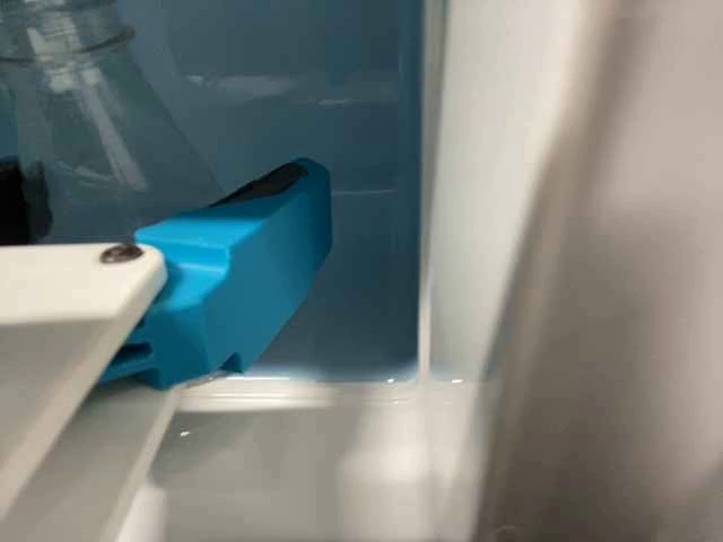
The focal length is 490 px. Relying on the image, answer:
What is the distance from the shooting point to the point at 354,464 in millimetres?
153

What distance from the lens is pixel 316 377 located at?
0.18 m

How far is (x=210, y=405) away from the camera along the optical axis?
173mm

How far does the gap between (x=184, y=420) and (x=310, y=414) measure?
4.3 cm

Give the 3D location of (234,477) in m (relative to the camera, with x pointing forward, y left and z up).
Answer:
(0.153, 0.038, -0.064)

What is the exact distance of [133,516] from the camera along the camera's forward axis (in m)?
0.15

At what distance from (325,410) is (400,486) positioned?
3.6 cm

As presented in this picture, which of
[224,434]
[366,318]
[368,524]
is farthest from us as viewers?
[366,318]

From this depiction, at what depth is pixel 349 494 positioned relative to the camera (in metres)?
0.15

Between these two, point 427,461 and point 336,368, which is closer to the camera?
point 427,461

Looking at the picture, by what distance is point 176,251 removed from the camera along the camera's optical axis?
0.268 feet

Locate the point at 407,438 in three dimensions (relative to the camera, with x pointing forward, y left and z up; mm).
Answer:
(157, -16, -53)

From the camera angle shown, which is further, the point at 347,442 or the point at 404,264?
the point at 404,264

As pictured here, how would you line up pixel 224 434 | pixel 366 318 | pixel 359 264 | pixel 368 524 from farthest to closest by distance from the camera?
pixel 359 264 > pixel 366 318 > pixel 224 434 > pixel 368 524

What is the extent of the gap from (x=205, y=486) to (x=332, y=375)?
0.05 metres

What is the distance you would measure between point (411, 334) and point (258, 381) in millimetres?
59

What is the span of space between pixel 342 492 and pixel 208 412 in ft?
0.18

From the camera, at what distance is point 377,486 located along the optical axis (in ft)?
0.48

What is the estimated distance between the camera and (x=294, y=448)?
15.9 centimetres

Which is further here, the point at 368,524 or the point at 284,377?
the point at 284,377

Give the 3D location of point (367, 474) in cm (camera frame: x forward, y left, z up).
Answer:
(15.0, -0.3, -6.2)

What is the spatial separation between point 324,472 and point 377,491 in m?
0.02

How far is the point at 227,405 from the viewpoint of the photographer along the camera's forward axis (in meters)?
0.17
